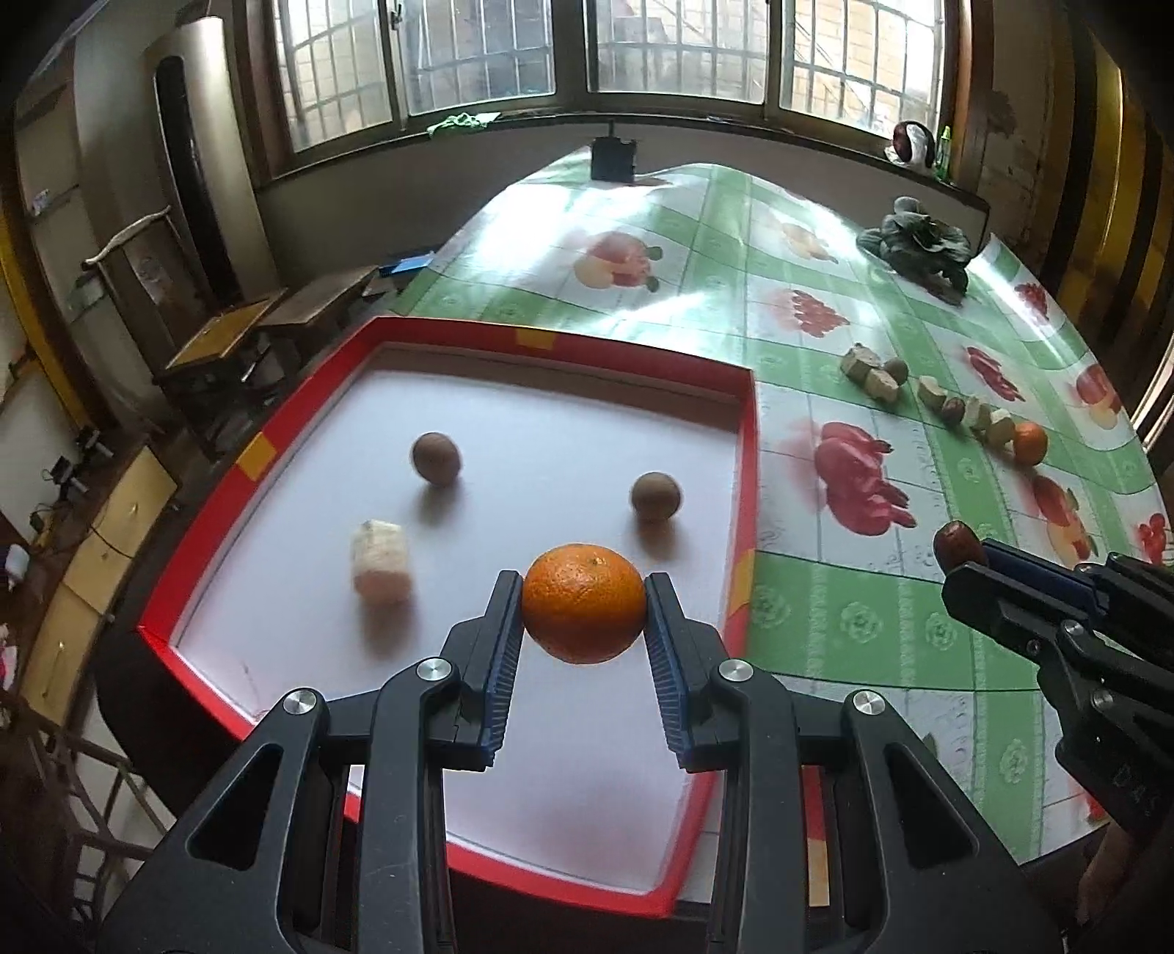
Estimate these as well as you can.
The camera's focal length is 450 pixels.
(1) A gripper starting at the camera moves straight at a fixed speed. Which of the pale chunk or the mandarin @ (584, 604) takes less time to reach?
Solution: The mandarin.
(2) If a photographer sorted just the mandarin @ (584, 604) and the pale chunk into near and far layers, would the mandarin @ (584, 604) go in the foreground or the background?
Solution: The foreground.
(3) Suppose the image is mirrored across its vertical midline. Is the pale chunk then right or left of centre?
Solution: Right.
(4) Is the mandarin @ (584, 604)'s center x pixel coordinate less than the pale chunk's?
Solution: No.
